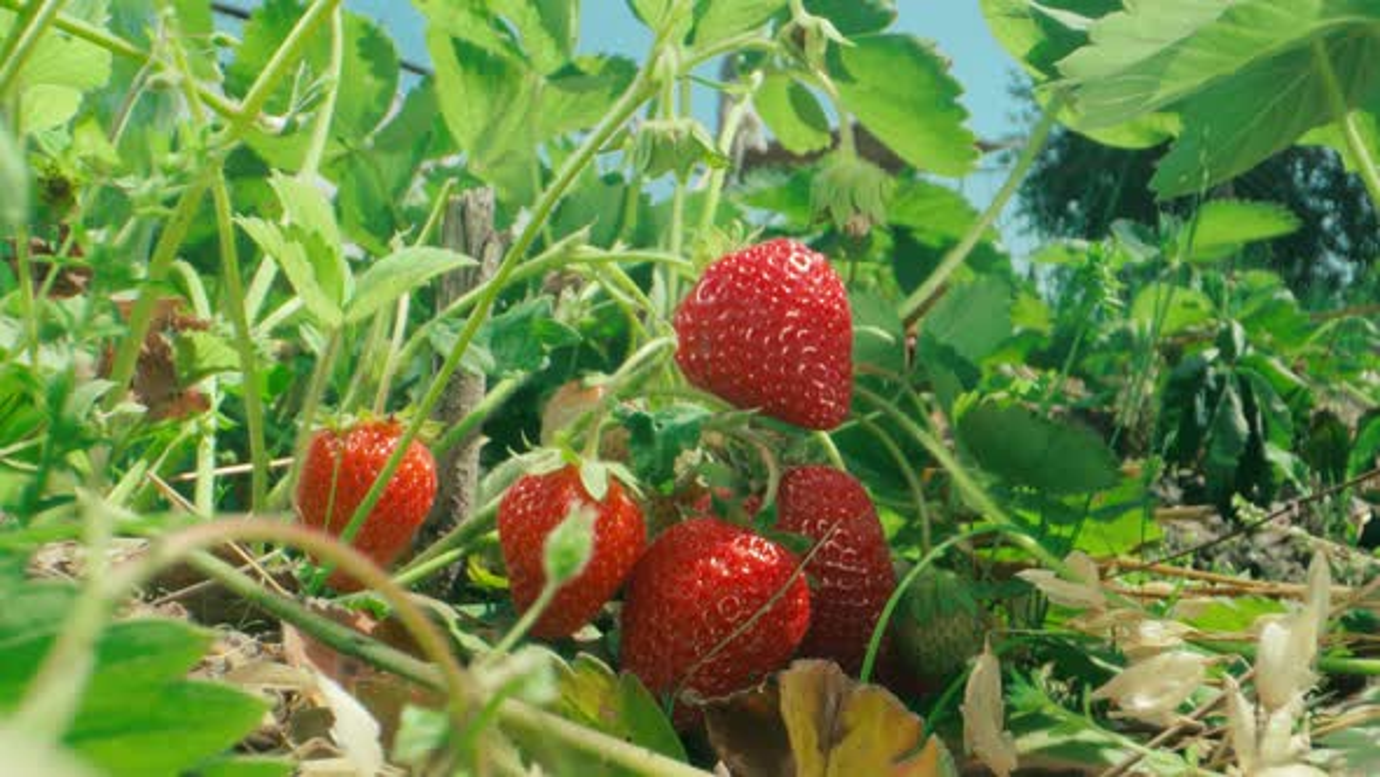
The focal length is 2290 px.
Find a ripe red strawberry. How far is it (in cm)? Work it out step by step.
Location: (838, 560)
Endpoints: (822, 466), (857, 672)
Size in the image = √((857 - 822)² + (672 - 466)²) = 209 px
True size ≈ 4.0 cm
Depth = focal length · true size / size in the image = 2290 · 4.0 / 209 = 43.8 cm
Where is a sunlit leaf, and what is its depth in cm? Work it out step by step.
Location: (906, 101)
Endpoints: (852, 45), (969, 169)
Size in the image = √((969 - 852)² + (169 - 45)²) = 170 px
True size ≈ 4.2 cm
Depth = focal length · true size / size in the image = 2290 · 4.2 / 170 = 56.6 cm
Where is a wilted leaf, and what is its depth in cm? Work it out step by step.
Location: (616, 705)
Endpoints: (557, 668), (684, 750)
Size in the image = √((684 - 557)² + (750 - 668)²) = 151 px
True size ≈ 2.4 cm
Depth = focal length · true size / size in the image = 2290 · 2.4 / 151 = 36.4 cm
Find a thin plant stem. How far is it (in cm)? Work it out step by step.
Location: (506, 270)
Endpoints: (342, 537), (660, 40)
Size in the image = √((660 - 342)² + (537 - 40)²) = 590 px
True size ≈ 10.3 cm
Depth = focal length · true size / size in the image = 2290 · 10.3 / 590 = 40.0 cm
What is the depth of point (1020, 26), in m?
0.572
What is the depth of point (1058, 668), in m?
0.429
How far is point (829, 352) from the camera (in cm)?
44.4
